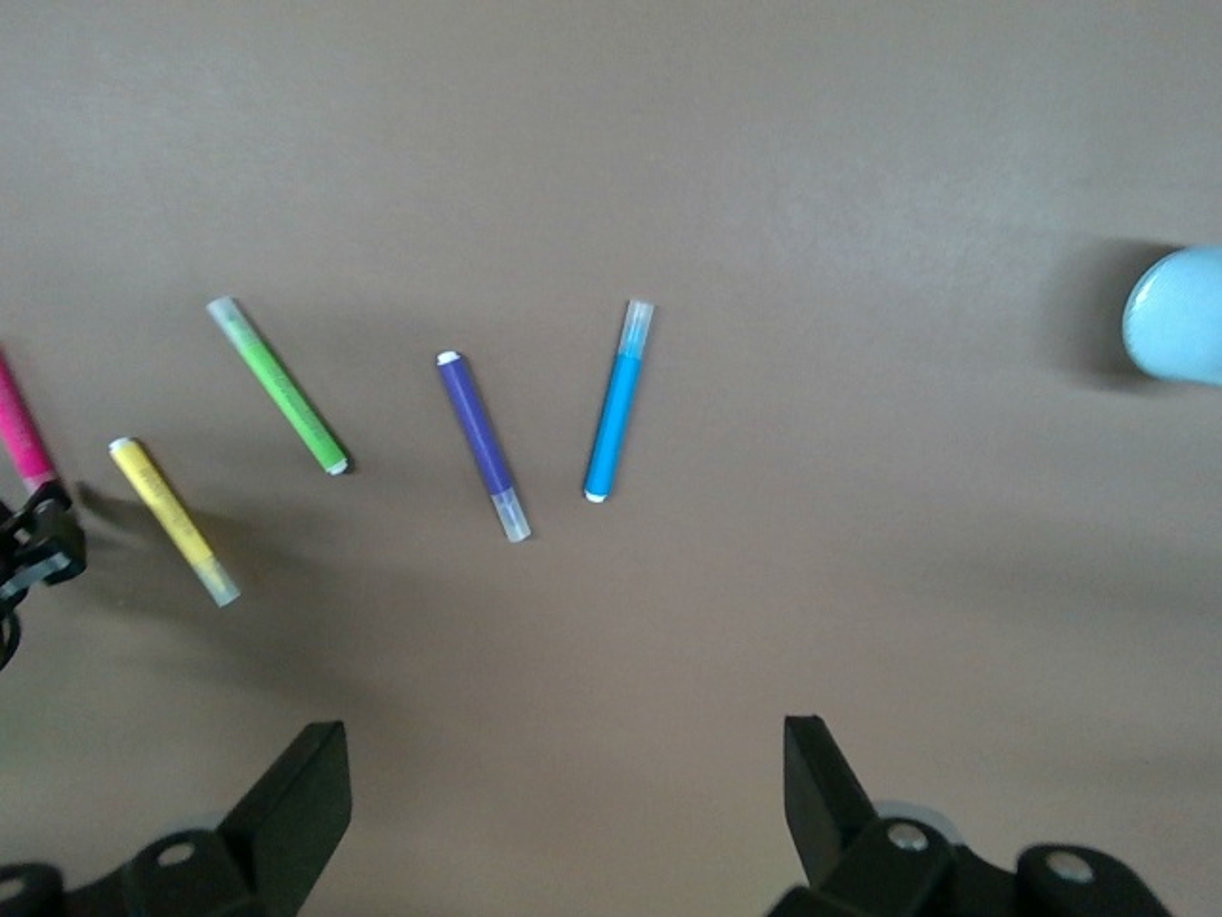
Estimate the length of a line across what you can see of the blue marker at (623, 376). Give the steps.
True size: about 13.0 cm
Endpoints: (595, 500), (641, 303)
Apparent size = sqrt((641 - 595)^2 + (500 - 303)^2) = 202 px
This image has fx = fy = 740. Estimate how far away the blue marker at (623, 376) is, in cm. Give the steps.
Distance from the camera = focal length * true size / apparent size = 740 * 13.0 / 202 = 47.6 cm
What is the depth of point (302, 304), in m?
0.474
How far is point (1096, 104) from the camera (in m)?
0.427
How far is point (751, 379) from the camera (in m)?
0.474
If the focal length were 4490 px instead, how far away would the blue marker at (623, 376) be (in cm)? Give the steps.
Distance from the camera = focal length * true size / apparent size = 4490 * 13.0 / 202 = 289.0 cm
